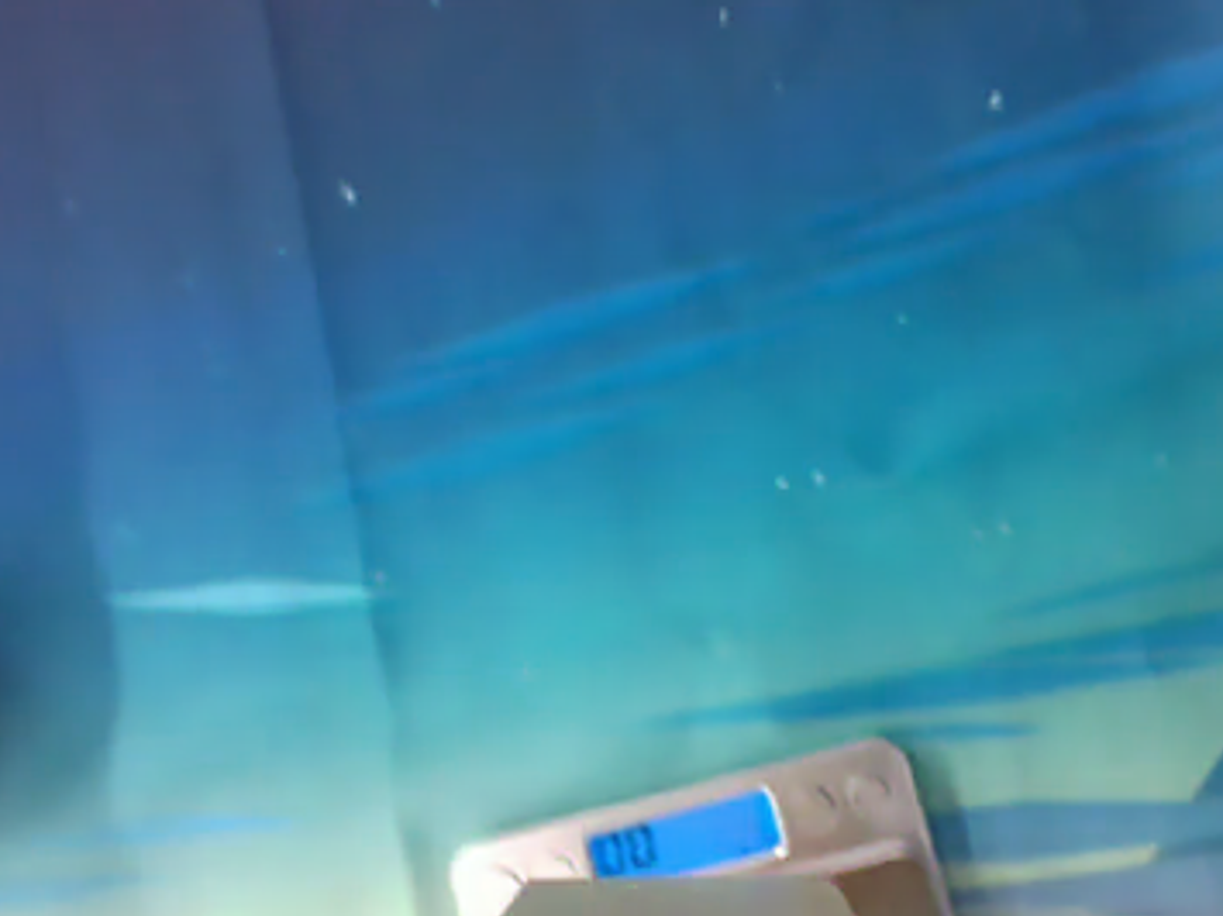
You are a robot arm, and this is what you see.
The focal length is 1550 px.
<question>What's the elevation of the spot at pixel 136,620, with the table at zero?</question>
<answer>approx. 0.0 cm</answer>
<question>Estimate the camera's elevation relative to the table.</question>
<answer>approx. 36.1 cm</answer>
